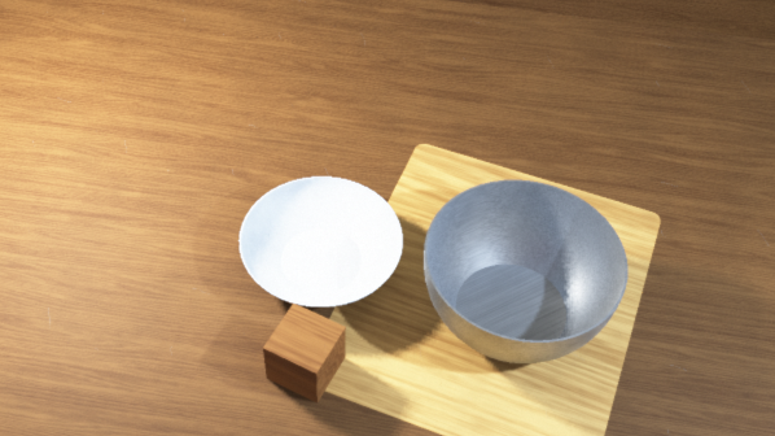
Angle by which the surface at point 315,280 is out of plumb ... 90 deg
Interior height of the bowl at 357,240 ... 3 cm
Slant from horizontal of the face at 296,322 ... 0 deg
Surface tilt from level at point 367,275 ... 35 deg
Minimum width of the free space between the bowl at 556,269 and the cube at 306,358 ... 8 cm
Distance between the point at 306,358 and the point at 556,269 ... 27 cm
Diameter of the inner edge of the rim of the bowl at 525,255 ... 17 cm
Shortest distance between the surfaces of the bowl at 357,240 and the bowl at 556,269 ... 3 cm
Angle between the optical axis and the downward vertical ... 39 deg
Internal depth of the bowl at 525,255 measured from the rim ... 8 cm
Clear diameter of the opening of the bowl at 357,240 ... 15 cm
